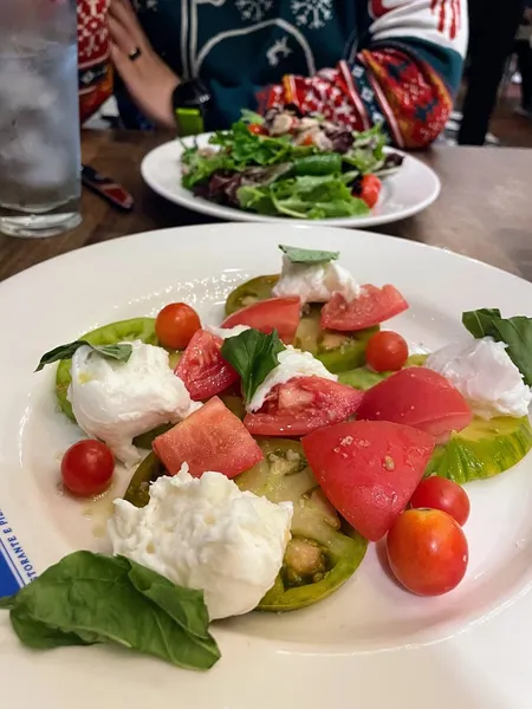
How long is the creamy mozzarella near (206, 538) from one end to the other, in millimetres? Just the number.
59
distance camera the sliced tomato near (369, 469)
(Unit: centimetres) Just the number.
42.6
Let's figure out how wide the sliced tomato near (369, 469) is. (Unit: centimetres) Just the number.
4.4
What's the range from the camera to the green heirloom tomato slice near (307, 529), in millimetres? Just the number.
416
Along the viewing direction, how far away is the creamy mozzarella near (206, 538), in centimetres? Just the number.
36.7
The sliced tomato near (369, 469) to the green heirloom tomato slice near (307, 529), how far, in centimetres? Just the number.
3.4
